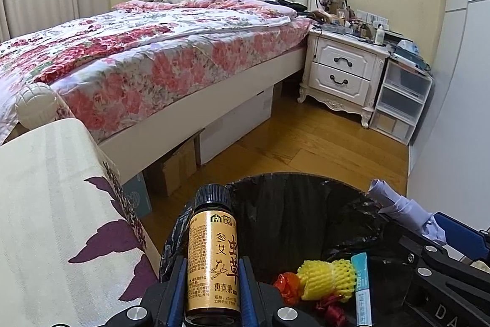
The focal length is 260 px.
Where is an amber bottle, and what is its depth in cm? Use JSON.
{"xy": [210, 241], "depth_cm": 11.4}
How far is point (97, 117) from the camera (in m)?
0.571
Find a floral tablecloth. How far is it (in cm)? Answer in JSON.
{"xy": [2, 224], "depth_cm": 16.2}
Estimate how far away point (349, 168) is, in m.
1.197
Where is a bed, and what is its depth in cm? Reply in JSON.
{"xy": [150, 55], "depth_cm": 60.7}
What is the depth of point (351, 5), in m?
1.305
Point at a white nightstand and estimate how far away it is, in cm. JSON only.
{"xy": [343, 69], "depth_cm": 133.5}
